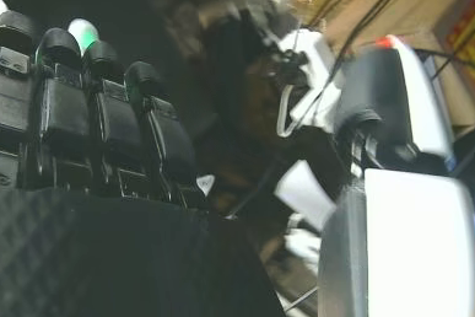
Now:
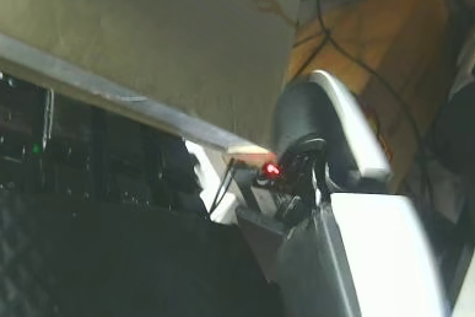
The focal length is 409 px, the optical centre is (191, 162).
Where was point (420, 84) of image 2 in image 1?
out of view
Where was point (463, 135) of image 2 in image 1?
out of view
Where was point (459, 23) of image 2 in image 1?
out of view
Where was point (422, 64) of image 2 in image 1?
out of view
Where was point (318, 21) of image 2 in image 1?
out of view
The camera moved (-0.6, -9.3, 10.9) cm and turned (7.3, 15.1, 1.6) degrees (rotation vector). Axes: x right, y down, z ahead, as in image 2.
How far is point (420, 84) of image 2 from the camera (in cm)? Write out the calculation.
In image 1: out of view, so can't triangulate
Estimated depth ≈ 65.9 cm
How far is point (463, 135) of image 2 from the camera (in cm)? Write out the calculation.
In image 1: out of view, so can't triangulate
Estimated depth ≈ 66.8 cm
